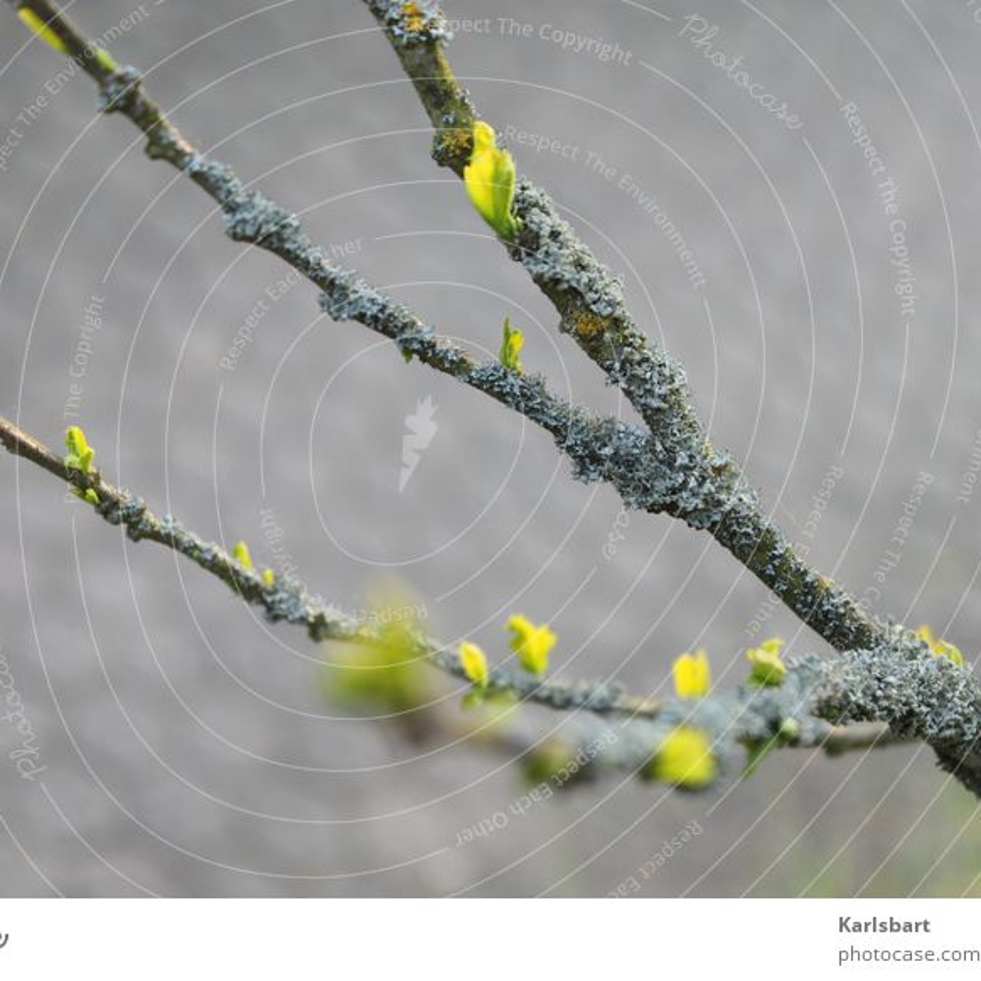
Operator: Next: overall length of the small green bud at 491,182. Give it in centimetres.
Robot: About 1.7 cm, I think.
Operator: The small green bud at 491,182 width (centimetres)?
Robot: Something like 0.7 cm.
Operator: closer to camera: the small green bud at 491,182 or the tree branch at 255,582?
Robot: Pretty sure it's the small green bud.
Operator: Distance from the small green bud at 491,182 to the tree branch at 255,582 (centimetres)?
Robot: About 7.3 cm.
